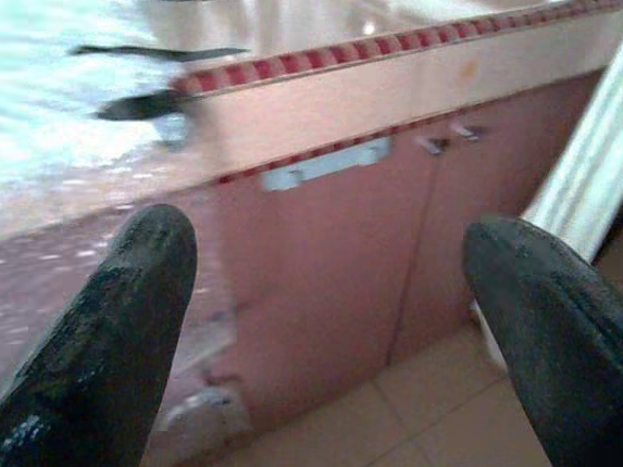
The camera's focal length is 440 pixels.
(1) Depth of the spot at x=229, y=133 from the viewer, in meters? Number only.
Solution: 0.31
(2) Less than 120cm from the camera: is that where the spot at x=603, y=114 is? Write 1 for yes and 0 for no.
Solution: 1
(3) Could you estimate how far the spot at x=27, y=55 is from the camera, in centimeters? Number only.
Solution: 28
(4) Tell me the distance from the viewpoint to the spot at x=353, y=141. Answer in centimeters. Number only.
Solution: 39
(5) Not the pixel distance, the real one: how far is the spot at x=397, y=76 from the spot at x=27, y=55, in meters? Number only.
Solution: 0.27
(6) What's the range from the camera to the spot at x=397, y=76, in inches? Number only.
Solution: 15
